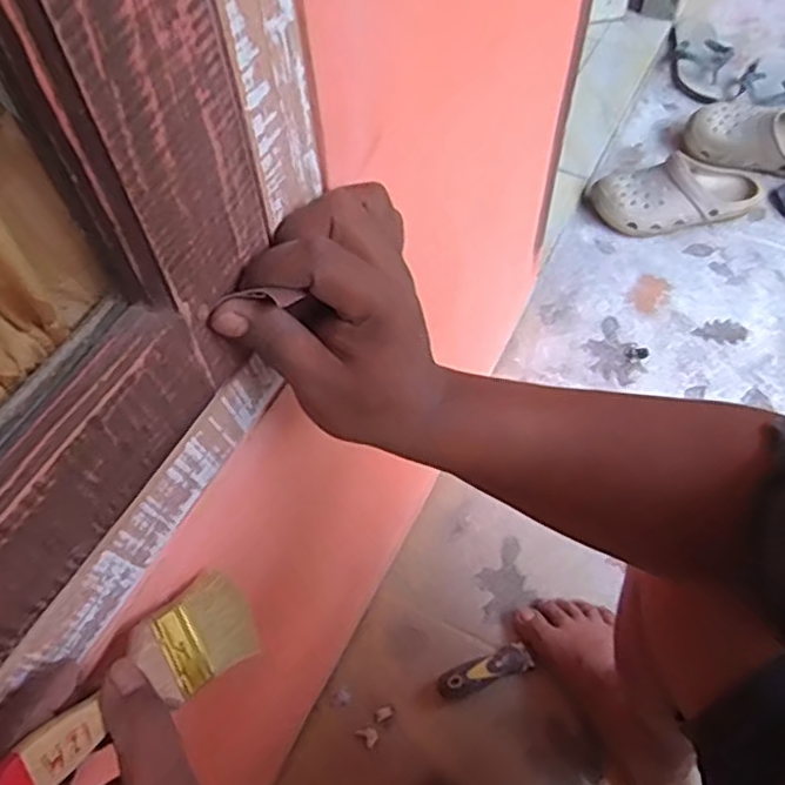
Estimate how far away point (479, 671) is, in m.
0.819
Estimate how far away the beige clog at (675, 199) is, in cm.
118.4
